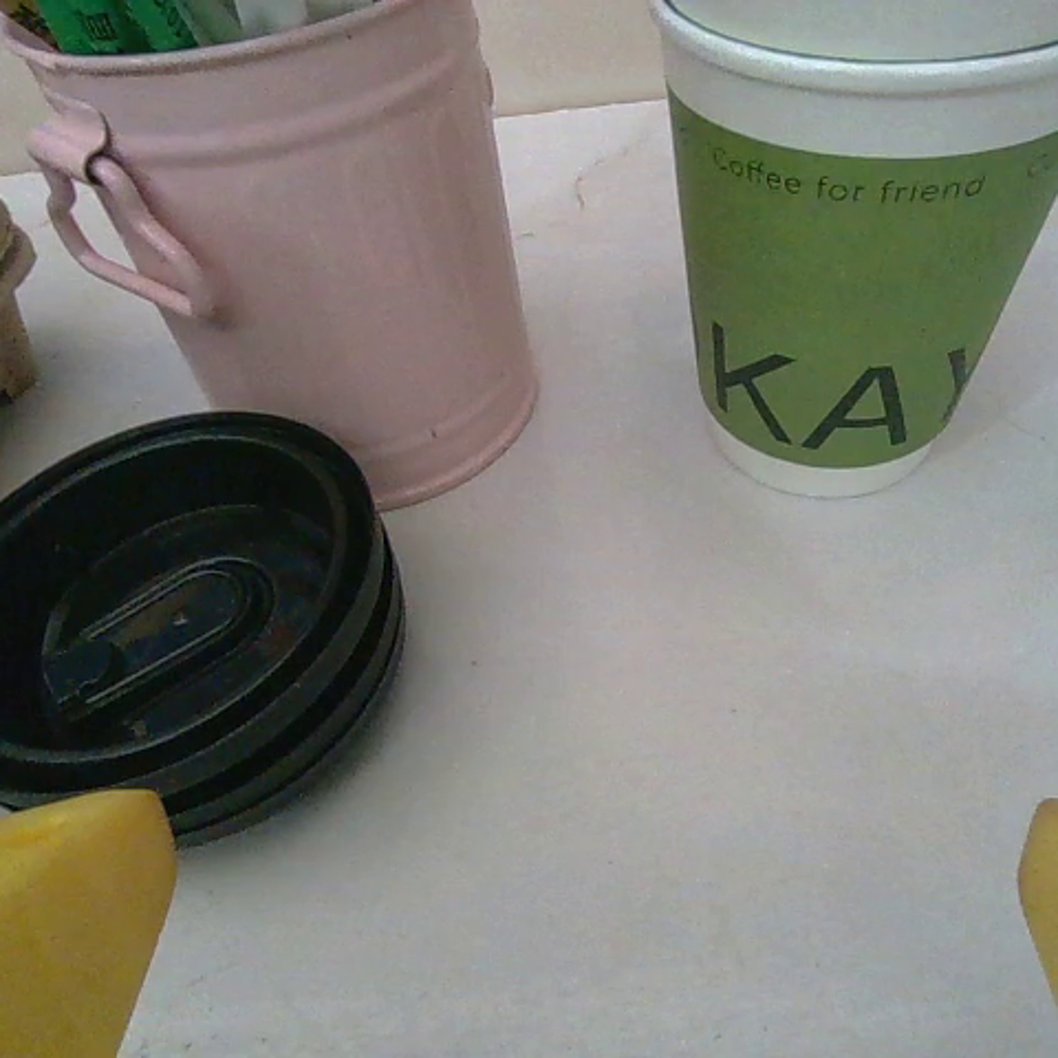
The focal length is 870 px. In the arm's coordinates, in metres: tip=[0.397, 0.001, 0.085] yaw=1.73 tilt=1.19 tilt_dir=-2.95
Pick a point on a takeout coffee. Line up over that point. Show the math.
Takeout coffee: pixel (880, 287)
Going straight down, the gripper lands at: (629, 1004)
Error right in the picture ≈ 0.053 m
Error up in the picture ≈ 0.106 m
Picture right, in the arm's axes = (cos(yaw), sin(yaw)) = (cos(1.73), sin(1.73)) = (-0.159, 0.987)
Picture up, in the arm's axes = (-sin(yaw), cos(yaw)) = (-0.987, -0.159)
Move = error right · picture right + error up · picture up = 0.053 · (-0.159, 0.987) + 0.106 · (-0.987, -0.159) = (-0.113, 0.035) m
Goal = tip + move = (0.397, 0.001) + (-0.113, 0.035) = (0.284, 0.036) m
Distance to move = √((-0.113)² + 0.035²) = 0.118 m
Lined up before moving (within 0.02 m)? 0.118 ≥ 0.02, so no
